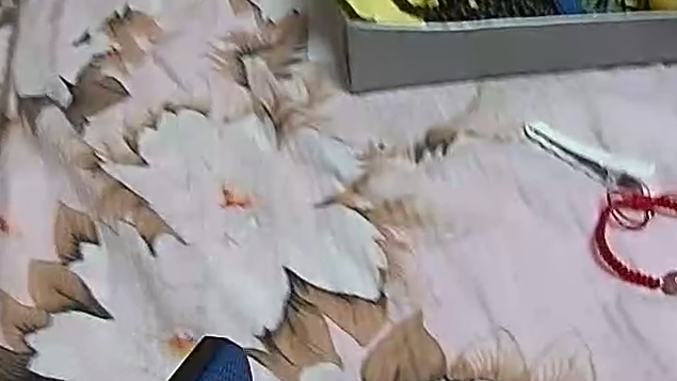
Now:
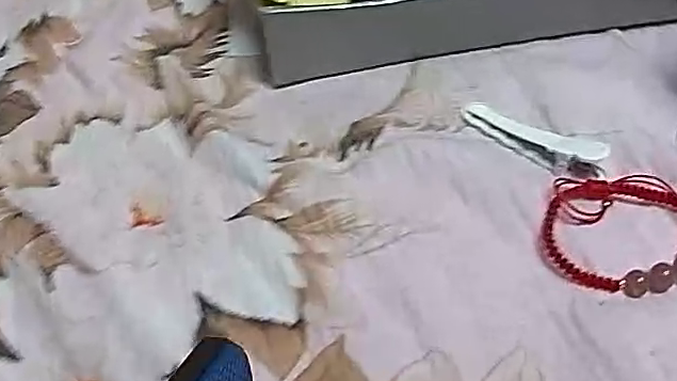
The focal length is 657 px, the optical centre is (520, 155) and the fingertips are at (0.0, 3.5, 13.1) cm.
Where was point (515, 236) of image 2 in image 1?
[570, 236]
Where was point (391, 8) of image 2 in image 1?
[463, 30]
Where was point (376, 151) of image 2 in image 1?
[450, 156]
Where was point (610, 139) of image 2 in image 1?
[654, 159]
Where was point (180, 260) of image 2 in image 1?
[270, 239]
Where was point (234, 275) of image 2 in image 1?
[321, 255]
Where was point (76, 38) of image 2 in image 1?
[158, 34]
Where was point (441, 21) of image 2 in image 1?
[506, 46]
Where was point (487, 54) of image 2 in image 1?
[547, 79]
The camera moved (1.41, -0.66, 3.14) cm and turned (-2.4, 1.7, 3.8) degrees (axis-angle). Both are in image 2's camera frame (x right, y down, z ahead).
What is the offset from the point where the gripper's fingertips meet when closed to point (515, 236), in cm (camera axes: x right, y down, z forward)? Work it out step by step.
Same point in image 1: (570, 236)
Lens distortion: small
Without the rotation = (570, 236) rotated by (2.4, -1.7, -3.8) degrees = (555, 205)
Parallax in x = 555 - 515 = 40 px
Pixels from centre = 555 - 520 = 35 px
Depth = (focal length × move right - pixels from centre × move ahead) / parallax = (657 × 1.41 - 35 × 3.14) / 40 = (926.37 - 109.9) / 40 = 816.47 / 40 = 20.4 cm
Right of the camera = (x - centre x) × depth / focal length = (515 - 520) × 20.4 / 657 = -0.2 cm
Down from the camera = (y - centre y) × depth / focal length = (236 - 155) × 20.4 / 657 = 2.5 cm
From the fingertips = (right, down, depth) - fingertips = (-0.2, 2.5, 20.4) - (0.0, 3.5, 13.1) = (-0.2, -1.0, 7.3) cm
Would the fingertips close on that exact spot? no
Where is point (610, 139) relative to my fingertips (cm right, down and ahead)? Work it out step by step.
Same point in image 1: (654, 159)
Lens distortion: too large to triangulate
Depth ≈ 23.3 cm
Right of the camera = (x - centre x) × depth / focal length = (610 - 520) × 23.3 / 657 = 3.2 cm
Down from the camera = (y - centre y) × depth / focal length = (139 - 155) × 23.3 / 657 = -0.6 cm
From the fingertips = (right, down, depth) - fingertips = (3.2, -0.6, 23.3) - (0.0, 3.5, 13.1) = (3.2, -4.1, 10.2) cm
Would the fingertips close on that exact spot? no
